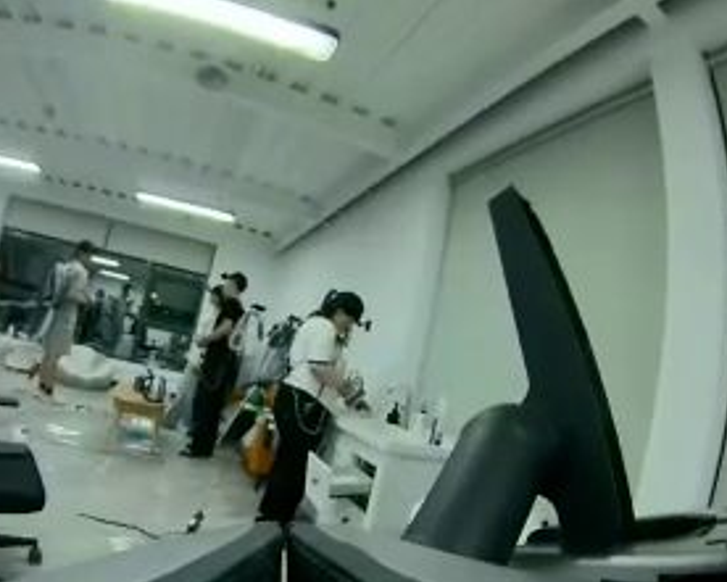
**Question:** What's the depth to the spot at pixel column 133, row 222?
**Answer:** 445 cm

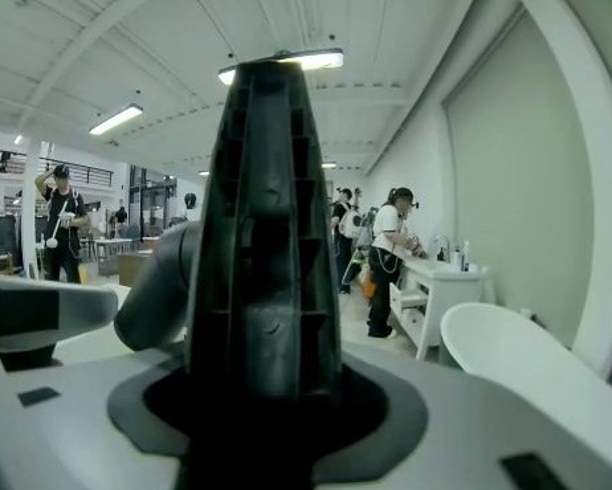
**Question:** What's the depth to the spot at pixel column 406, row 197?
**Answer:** 192 cm

